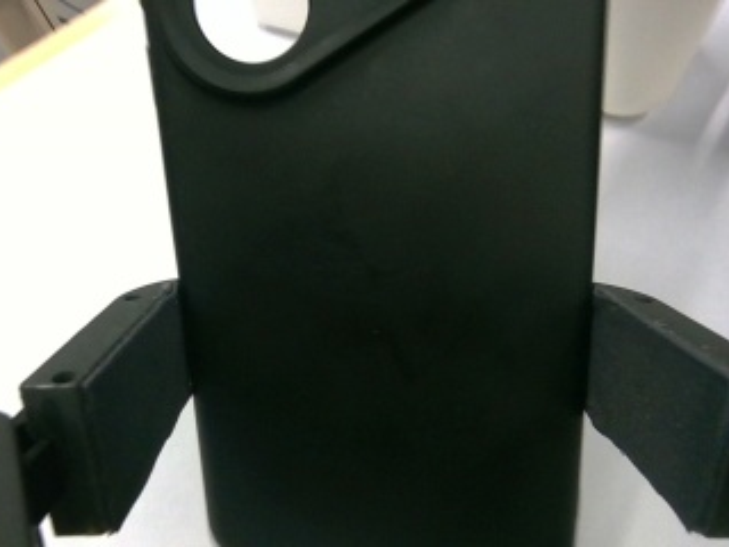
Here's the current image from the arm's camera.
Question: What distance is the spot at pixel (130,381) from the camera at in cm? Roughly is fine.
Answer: 7 centimetres

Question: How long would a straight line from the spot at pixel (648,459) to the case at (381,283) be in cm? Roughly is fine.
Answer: 5 centimetres

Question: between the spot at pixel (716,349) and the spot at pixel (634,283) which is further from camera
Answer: the spot at pixel (634,283)

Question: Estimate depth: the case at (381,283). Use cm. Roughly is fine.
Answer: 9 centimetres

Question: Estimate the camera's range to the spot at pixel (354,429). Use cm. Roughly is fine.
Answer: 9 centimetres

